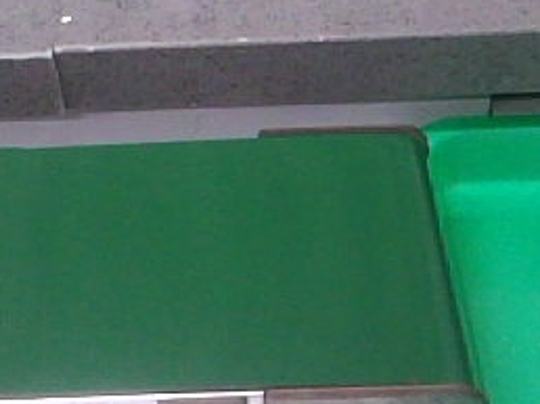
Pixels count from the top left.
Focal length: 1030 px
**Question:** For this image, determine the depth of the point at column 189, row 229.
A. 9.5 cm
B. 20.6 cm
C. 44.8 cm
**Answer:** C

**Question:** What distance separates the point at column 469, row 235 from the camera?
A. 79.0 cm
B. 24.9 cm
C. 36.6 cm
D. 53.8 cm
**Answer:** D

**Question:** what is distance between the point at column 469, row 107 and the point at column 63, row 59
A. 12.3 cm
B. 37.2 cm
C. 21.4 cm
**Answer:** C

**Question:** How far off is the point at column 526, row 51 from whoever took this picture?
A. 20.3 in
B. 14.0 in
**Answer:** A

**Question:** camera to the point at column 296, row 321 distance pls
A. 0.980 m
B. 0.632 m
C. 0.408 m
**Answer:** C

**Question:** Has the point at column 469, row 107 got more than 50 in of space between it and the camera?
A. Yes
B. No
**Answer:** B

